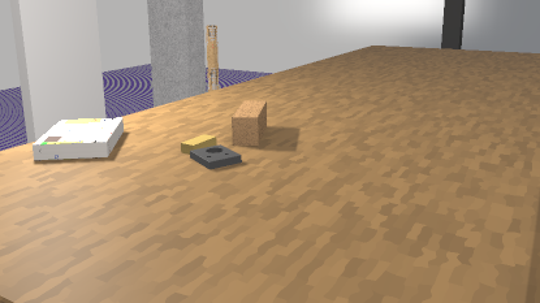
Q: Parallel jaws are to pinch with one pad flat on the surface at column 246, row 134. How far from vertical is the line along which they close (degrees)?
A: 90 deg
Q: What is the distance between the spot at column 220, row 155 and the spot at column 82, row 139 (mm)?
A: 208 mm
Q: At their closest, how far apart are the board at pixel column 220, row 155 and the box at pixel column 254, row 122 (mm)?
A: 32 mm
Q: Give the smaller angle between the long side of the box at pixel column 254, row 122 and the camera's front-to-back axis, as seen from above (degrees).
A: 6 deg
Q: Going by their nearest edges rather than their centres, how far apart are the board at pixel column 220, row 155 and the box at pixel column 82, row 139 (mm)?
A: 120 mm
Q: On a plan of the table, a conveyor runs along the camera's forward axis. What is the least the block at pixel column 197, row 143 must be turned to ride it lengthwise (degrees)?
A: 33 deg
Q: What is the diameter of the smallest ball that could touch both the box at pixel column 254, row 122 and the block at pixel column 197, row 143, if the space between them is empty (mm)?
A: 24 mm
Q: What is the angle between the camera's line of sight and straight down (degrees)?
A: 72 deg
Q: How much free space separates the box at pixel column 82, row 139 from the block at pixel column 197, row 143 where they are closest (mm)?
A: 105 mm
